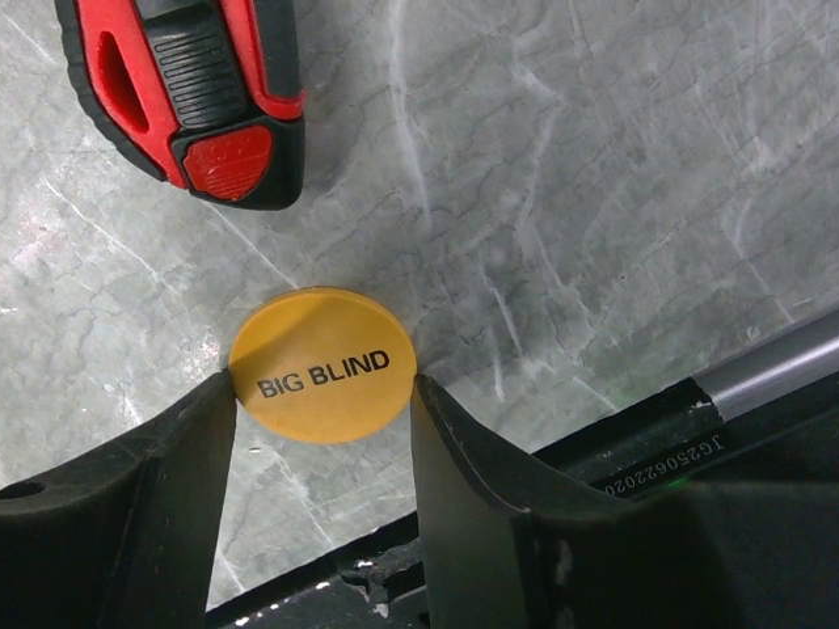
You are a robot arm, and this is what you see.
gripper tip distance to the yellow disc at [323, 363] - 0.7 cm
